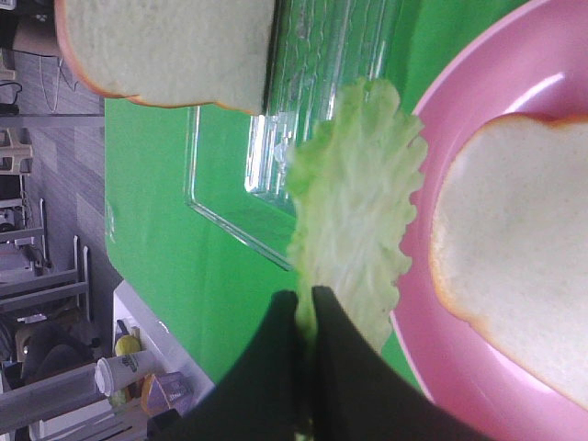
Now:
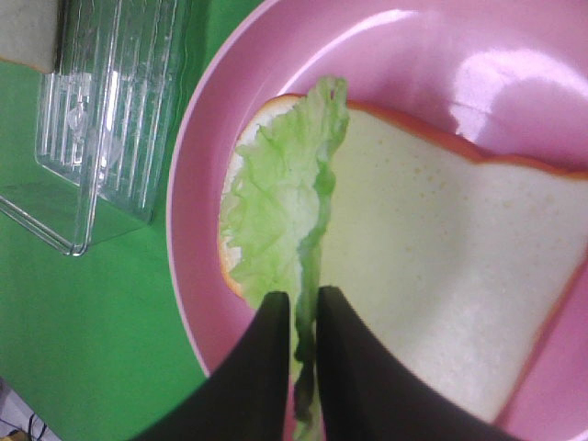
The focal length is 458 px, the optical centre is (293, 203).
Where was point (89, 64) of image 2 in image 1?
[293, 105]
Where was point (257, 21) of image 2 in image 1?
[475, 51]
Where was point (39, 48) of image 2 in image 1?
[253, 95]
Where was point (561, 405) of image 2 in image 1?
out of view
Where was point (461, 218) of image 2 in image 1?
out of view
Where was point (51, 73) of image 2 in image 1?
[260, 115]
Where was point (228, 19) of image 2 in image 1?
[430, 51]
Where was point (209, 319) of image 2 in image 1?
[421, 336]
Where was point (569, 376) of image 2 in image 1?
out of view
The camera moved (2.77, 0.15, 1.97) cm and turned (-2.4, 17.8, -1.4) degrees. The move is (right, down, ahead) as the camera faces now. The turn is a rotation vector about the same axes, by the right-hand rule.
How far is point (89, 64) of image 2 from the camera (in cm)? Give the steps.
Match in image 1: (293, 105)
Lens distortion: small
Corrected for the turn = (293, 105) rotated by (2.4, -17.8, 1.4) degrees = (148, 77)
Shift in x = 148 - 89 = 59 px
Pixels from centre = 148 - 293 = -145 px
Depth = (focal length * move right - pixels from centre * move ahead) / shift = (458 * 2.77 - (-145) * 1.97) / 59 = (1268.66 - (-285.65)) / 59 = 1554.31 / 59 = 26.3 cm
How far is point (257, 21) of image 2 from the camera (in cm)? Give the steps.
Match in image 1: (475, 51)
Lens distortion: small
Corrected for the turn = (475, 51) rotated by (2.4, -17.8, 1.4) degrees = (329, 43)
Shift in x = 329 - 257 = 72 px
Pixels from centre = 329 - 293 = 36 px
Depth = (focal length * move right - pixels from centre * move ahead) / shift = (458 * 2.77 - 36 * 1.97) / 72 = (1268.66 - 70.92) / 72 = 1197.74 / 72 = 16.6 cm
